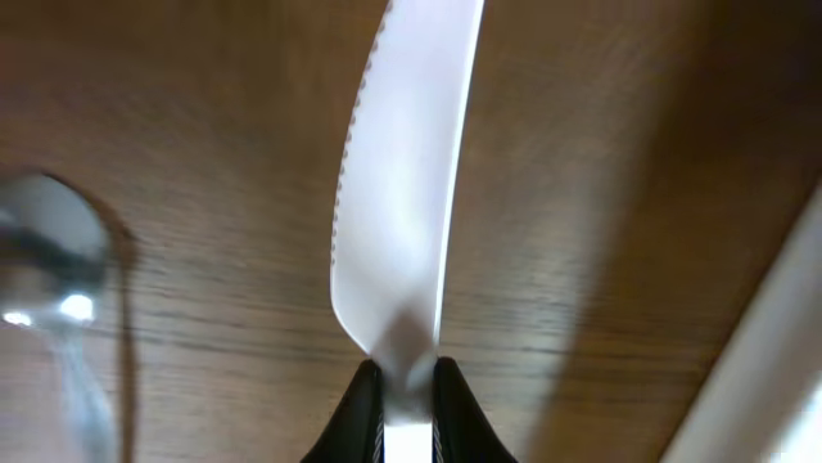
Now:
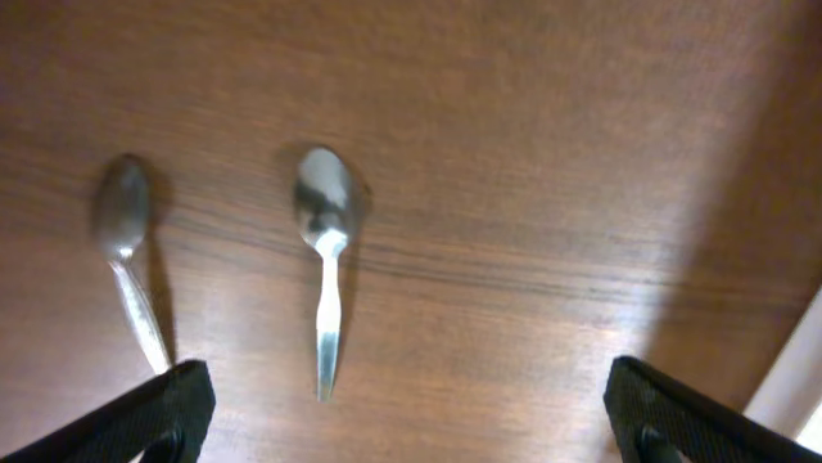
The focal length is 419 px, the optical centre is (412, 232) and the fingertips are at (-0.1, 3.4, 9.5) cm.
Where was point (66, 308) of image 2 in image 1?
out of view
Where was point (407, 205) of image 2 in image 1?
[190, 255]
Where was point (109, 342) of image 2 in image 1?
out of view
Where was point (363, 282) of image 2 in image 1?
[147, 358]
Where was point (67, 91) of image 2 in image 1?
out of view
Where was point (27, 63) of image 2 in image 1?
out of view
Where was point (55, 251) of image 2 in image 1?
out of view
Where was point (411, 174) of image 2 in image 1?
[187, 213]
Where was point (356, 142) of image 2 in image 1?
[97, 168]
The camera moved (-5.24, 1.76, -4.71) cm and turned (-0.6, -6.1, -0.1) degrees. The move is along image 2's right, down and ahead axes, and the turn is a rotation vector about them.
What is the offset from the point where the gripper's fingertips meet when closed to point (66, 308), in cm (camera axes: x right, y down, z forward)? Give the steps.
Same point in image 1: out of view, so can't triangulate
Depth by eye ≈ 21.1 cm
Right of the camera ≈ -17.7 cm
Down from the camera ≈ 3.9 cm
Offset = (right, down, depth) - fingertips = (-17.7, 3.9, 21.1) - (-0.1, 3.4, 9.5) = (-17.6, 0.5, 11.6) cm
Is that point where the fingertips would close? no
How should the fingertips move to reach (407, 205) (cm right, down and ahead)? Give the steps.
Same point in image 1: (190, 255)
Lens distortion: small
With the camera's turn undone = (190, 255) rotated by (0.6, 6.1, 0.1) degrees = (244, 249)
Disparity in x = 244 - 407 = -163 px
Pixels from centre = 244 - 412 = -168 px
Depth = (focal length × move right - pixels from centre × move ahead) / disparity = (419 × (-5.24) - (-168) × (-4.71)) / (-163) = (-2195.56 - 791.28) / (-163) = -2986.84 / (-163) = 18.3 cm
Right of the camera = (x - centre x) × depth / focal length = (407 - 412) × 18.3 / 419 = -0.2 cm
Down from the camera = (y - centre y) × depth / focal length = (205 - 232) × 18.3 / 419 = -1.2 cm
Offset = (right, down, depth) - fingertips = (-0.2, -1.2, 18.3) - (-0.1, 3.4, 9.5) = (-0.1, -4.6, 8.8) cm
Is that point where the fingertips would close? no
